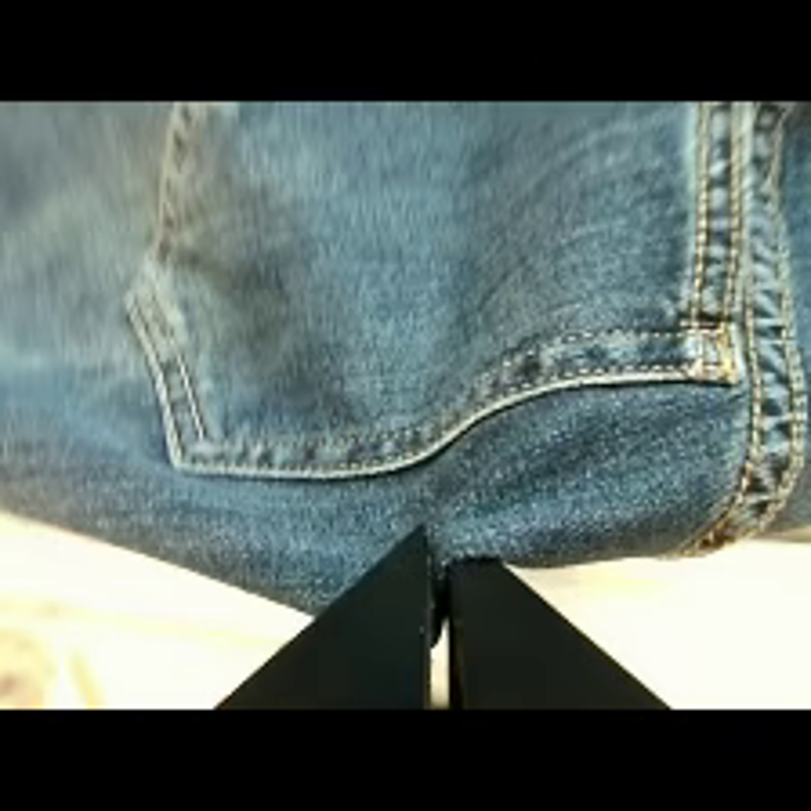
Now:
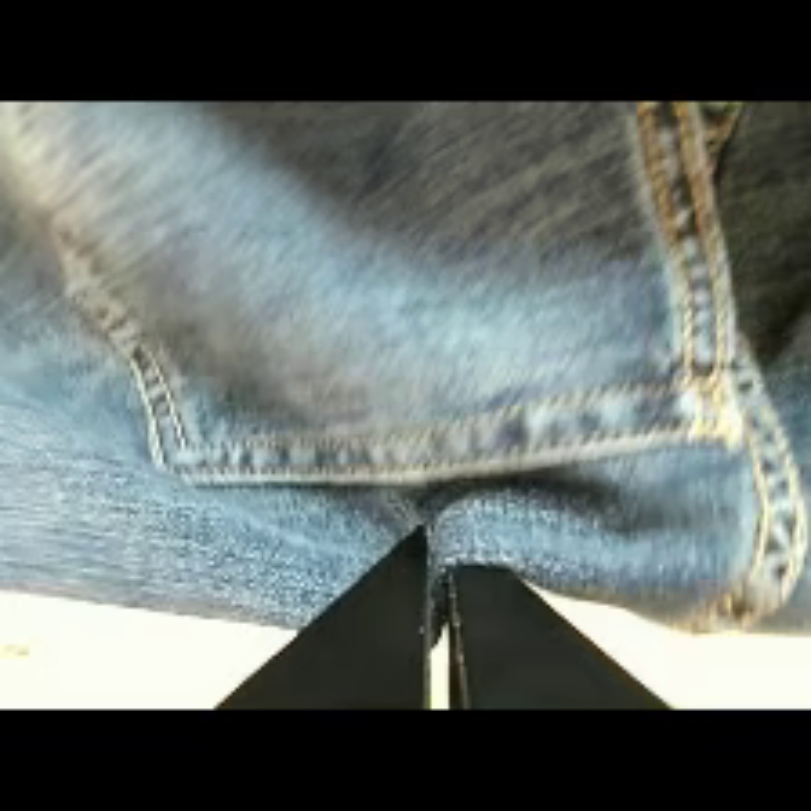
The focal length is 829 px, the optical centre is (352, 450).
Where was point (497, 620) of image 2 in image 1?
on the gripper
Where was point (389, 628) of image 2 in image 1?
on the gripper
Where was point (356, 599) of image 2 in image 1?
on the gripper
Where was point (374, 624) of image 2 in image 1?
on the gripper
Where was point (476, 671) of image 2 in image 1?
on the gripper
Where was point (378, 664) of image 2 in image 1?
on the gripper
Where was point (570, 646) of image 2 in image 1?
on the gripper
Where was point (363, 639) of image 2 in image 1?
on the gripper
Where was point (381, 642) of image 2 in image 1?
on the gripper
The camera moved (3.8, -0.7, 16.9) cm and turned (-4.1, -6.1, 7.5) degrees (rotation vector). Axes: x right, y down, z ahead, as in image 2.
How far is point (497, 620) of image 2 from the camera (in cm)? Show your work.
In image 1: it moves with the camera, so can't triangulate
Depth ≈ 12.1 cm
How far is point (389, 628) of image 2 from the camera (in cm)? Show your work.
In image 1: it moves with the camera, so can't triangulate
Depth ≈ 11.7 cm
